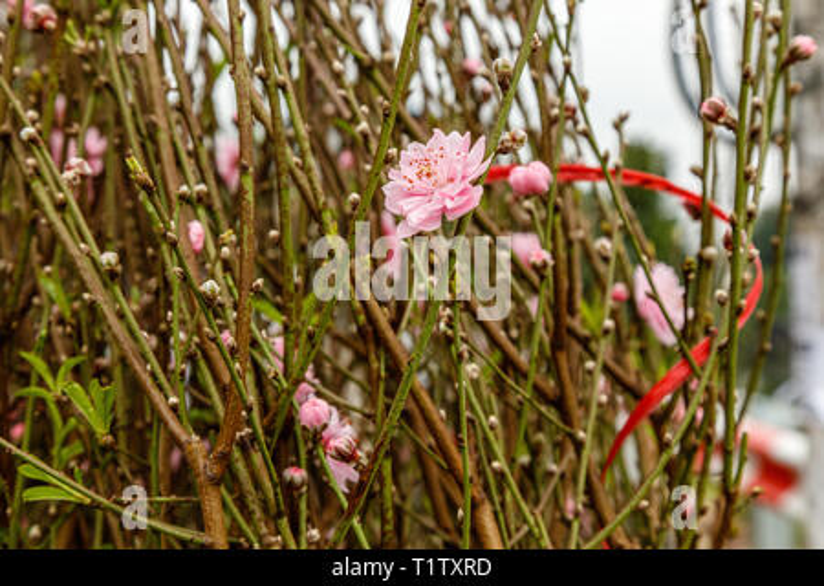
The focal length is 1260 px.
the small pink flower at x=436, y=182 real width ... 0.040 meters
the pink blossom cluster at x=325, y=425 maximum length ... 0.058 meters
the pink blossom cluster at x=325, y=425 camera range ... 0.453 meters
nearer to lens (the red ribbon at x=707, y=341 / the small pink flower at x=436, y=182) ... the small pink flower
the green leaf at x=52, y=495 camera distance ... 0.436 meters
